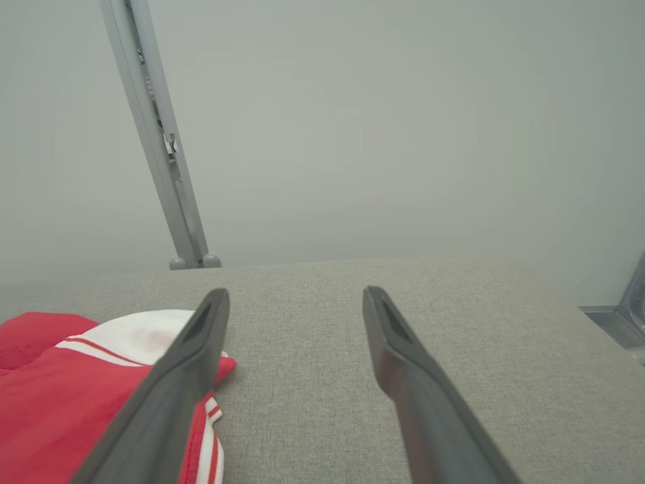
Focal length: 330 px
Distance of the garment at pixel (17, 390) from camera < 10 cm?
no
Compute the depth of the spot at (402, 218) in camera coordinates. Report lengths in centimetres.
around 71.3 cm
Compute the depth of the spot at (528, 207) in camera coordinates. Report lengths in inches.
around 27.7 in
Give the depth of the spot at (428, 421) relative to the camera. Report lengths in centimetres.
around 6.4 cm
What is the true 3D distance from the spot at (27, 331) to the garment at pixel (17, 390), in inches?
around 3.8 in
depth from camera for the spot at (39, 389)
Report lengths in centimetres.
around 19.8 cm
